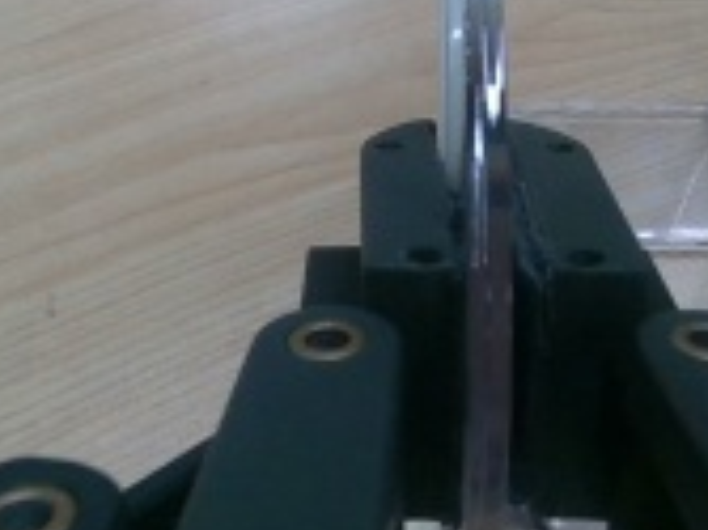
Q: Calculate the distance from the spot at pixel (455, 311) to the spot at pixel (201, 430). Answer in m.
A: About 0.139 m, straight-line.
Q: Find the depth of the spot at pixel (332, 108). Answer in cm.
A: The depth is 26.1 cm.
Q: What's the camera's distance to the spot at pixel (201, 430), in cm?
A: It's roughly 21.6 cm from the lens.
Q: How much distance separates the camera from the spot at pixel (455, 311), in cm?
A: Looks like 8.9 cm.
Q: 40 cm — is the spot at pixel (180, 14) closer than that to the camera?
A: yes
